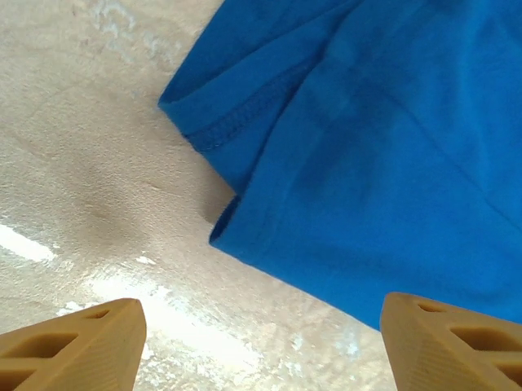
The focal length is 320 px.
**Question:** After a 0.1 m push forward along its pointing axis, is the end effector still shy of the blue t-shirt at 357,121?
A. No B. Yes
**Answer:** A. No

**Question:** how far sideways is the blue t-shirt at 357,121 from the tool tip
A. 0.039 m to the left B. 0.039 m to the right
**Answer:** B. 0.039 m to the right

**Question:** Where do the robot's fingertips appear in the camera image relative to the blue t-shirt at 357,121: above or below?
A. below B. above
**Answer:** A. below

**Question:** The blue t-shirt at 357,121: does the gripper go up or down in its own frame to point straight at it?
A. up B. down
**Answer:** A. up

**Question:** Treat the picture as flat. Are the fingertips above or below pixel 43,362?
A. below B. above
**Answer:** B. above

